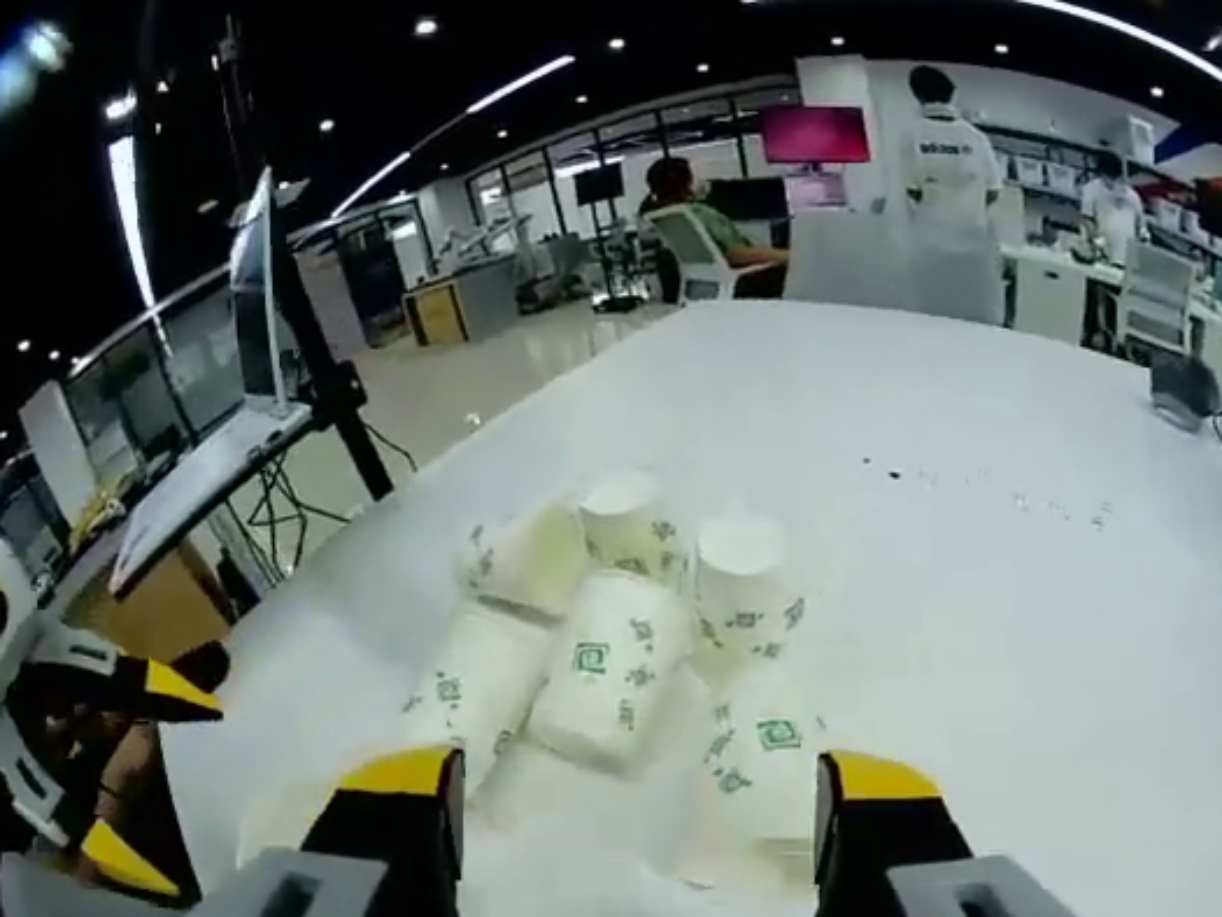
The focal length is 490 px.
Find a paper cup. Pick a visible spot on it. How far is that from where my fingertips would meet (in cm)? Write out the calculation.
Where the fingertips would meet: pixel (677, 715), depth: about 12.8 cm
Paper cup: pixel (624, 636), depth: about 22.6 cm
Ahead = object depth - fingertip depth = 22.6 - 12.8 = 9.8 cm
Right of the fingertips: about -1.7 cm
Down from the fingertips: about 0.1 cm
Distance = sqrt(ahead^2 + right^2 + down^2) = sqrt(9.8^2 + (-1.7)^2 + 0.1^2) = 9.9 cm
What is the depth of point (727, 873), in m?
0.166
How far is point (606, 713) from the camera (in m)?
0.203
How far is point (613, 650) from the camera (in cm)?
22.1
